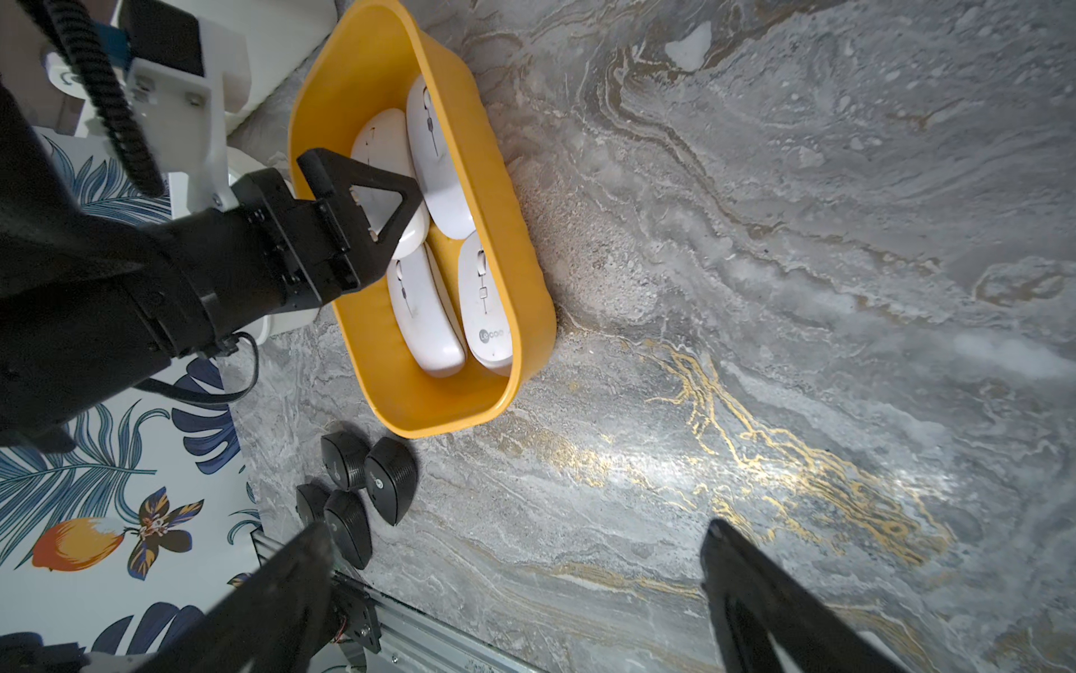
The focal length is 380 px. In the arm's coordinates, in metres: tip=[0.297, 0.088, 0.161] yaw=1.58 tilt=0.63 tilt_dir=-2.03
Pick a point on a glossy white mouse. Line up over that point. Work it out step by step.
Glossy white mouse: at (487, 330)
Going straight down, the gripper lands at: (668, 377)
Gap right in the picture ~ -0.106 m
Gap up in the picture ~ 0.021 m
Picture right, in the arm's axes = (cos(yaw), sin(yaw)) = (cos(1.58), sin(1.58)) = (-0.009, 1.000)
Picture up, in the arm's axes = (-sin(yaw), cos(yaw)) = (-1.000, -0.009)
Move = gap right * picture right + gap up * picture up = -0.106 * (-0.009, 1.000) + 0.021 * (-1.000, -0.009) = (-0.020, -0.106) m
Goal = tip + move = (0.297, 0.088) + (-0.020, -0.106) = (0.277, -0.018) m
Distance to move = sqrt((-0.020)**2 + (-0.106)**2) = 0.108 m
Lined up already (within 0.02 m)? 0.108 >= 0.02, so no
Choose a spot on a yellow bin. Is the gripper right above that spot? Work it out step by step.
Yellow bin: at (379, 52)
Going straight down, the gripper lands at: (668, 377)
Gap right in the picture ~ -0.197 m
Gap up in the picture ~ 0.193 m
Picture right, in the arm's axes = (cos(yaw), sin(yaw)) = (cos(1.58), sin(1.58)) = (-0.009, 1.000)
Picture up, in the arm's axes = (-sin(yaw), cos(yaw)) = (-1.000, -0.009)
Move = gap right * picture right + gap up * picture up = -0.197 * (-0.009, 1.000) + 0.193 * (-1.000, -0.009) = (-0.191, -0.199) m
Goal = tip + move = (0.297, 0.088) + (-0.191, -0.199) = (0.106, -0.111) m
Distance to move = sqrt((-0.191)**2 + (-0.199)**2) = 0.276 m
Lined up (within 0.02 m)? 0.276 >= 0.02, so no
